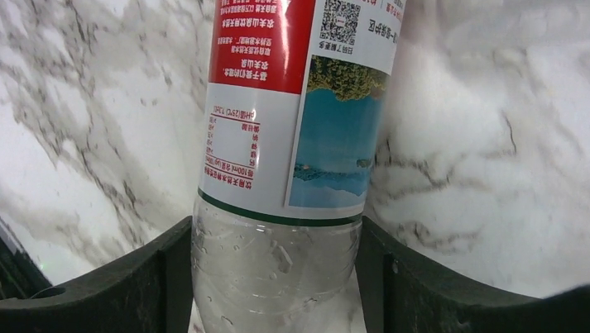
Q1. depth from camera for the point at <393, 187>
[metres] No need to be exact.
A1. 0.15 metres

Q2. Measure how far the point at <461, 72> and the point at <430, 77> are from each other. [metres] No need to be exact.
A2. 0.01 metres

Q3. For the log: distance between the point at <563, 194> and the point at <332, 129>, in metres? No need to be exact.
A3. 0.09 metres

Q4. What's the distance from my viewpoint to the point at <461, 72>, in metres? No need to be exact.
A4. 0.14 metres

